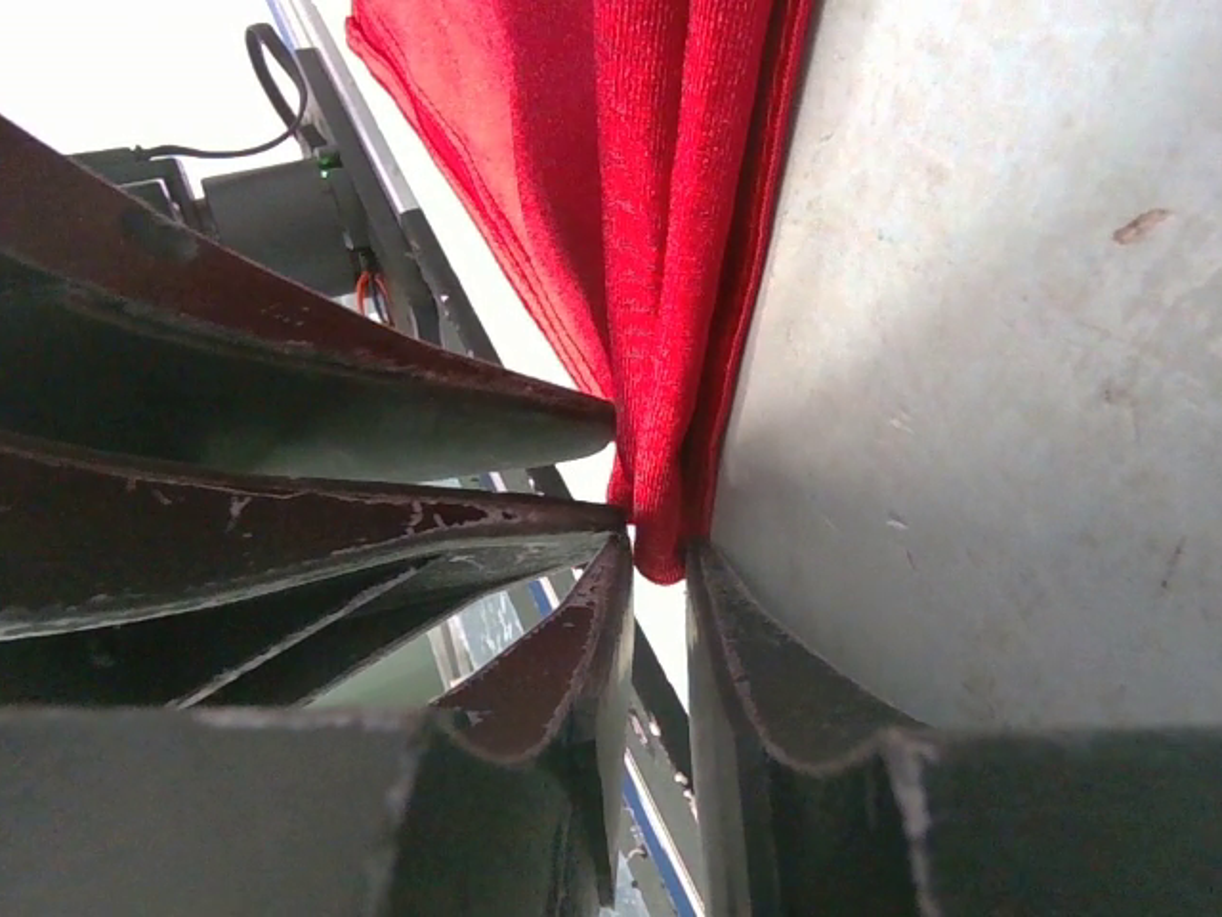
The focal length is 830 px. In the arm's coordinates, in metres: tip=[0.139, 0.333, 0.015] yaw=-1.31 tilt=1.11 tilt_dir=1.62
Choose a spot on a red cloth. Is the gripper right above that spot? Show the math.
Red cloth: pixel (541, 125)
Spot straight below the gripper: (660, 552)
Gap right in the image ≈ -0.036 m
Gap up in the image ≈ 0.066 m
Image right, in the arm's axes = (cos(yaw), sin(yaw)) = (cos(-1.31), sin(-1.31)) = (0.258, -0.966)
Image up, in the arm's axes = (-sin(yaw), cos(yaw)) = (0.966, 0.258)
Move = gap right * image right + gap up * image up = -0.036 * (0.258, -0.966) + 0.066 * (0.966, 0.258) = (0.054, 0.052) m
New position = tip + move = (0.139, 0.333) + (0.054, 0.052) = (0.193, 0.385) m
Distance to move = sqrt(0.054^2 + 0.052^2) = 0.075 m
Lined up (within 0.02 m)? 0.075 >= 0.02, so no
